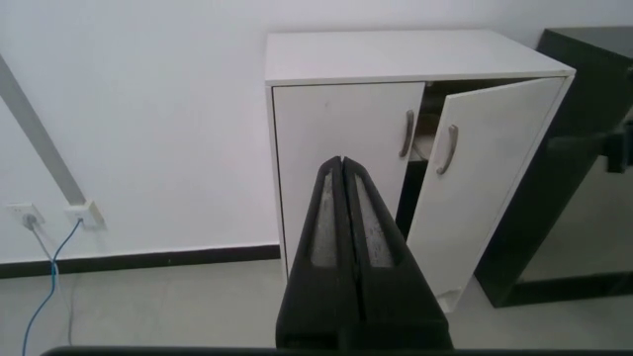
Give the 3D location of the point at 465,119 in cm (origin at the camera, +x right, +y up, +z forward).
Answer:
(26.5, 11.2, 58.2)

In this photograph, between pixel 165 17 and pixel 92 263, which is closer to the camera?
pixel 165 17

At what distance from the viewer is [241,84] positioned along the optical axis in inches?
31.01

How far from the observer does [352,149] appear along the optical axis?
0.59 m

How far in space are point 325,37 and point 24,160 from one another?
851 millimetres

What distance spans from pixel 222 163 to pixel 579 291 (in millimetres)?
1221

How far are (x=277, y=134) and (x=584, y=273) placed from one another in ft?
3.52

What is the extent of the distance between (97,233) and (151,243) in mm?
164

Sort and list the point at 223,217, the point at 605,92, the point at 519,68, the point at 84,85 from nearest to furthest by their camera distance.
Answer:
1. the point at 519,68
2. the point at 605,92
3. the point at 84,85
4. the point at 223,217

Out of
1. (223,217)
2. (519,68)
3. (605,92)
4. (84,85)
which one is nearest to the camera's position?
(519,68)

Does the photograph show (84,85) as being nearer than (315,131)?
No

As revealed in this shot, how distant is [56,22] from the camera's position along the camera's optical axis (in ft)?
2.20

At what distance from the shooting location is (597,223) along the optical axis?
2.758ft

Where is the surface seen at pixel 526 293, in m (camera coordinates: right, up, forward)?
(0.657, -0.348, 1.020)

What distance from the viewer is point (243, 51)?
74.3 centimetres

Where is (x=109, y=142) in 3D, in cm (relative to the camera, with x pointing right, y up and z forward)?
(-54.2, 10.2, 84.8)

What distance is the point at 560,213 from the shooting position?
762 mm

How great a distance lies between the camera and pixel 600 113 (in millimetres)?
658

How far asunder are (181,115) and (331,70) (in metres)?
0.48

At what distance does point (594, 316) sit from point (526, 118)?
94.1 cm

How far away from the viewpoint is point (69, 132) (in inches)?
32.28

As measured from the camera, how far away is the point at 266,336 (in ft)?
3.29

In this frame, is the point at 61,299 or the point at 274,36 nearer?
the point at 274,36
